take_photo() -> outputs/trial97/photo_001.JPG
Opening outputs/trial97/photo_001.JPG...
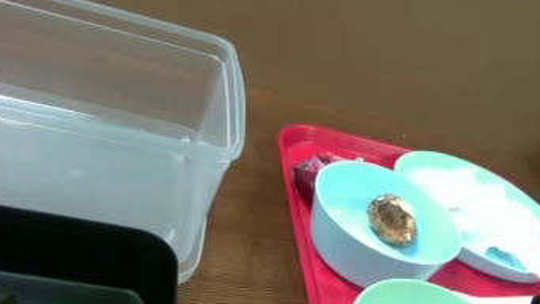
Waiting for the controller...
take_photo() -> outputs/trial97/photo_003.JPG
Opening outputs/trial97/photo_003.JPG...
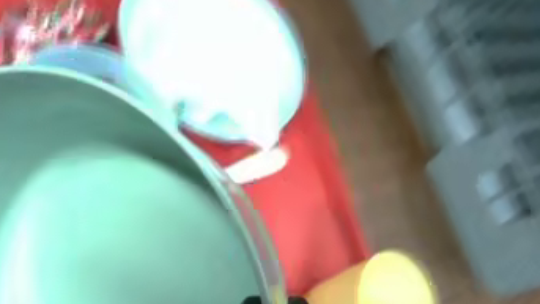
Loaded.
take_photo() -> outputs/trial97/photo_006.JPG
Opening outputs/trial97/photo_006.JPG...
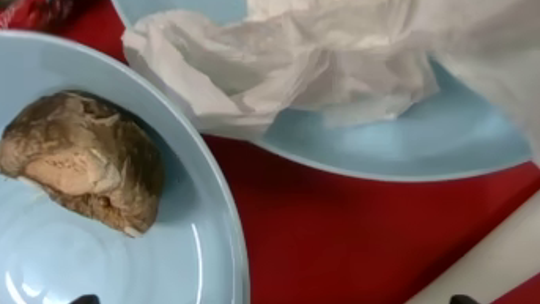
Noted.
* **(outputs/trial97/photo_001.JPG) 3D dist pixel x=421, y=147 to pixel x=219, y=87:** 32 cm
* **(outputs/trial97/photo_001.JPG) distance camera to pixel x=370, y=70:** 63 cm
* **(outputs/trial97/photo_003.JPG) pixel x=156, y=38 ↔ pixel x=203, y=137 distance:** 10 cm
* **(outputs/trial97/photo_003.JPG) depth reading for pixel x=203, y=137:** 43 cm
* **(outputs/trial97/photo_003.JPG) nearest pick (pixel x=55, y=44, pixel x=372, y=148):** pixel x=55, y=44
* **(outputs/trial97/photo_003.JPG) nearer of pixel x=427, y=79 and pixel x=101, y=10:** pixel x=101, y=10
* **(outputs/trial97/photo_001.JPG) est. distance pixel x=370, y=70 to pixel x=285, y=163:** 21 cm
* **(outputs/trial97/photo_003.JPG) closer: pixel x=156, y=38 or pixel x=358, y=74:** pixel x=156, y=38
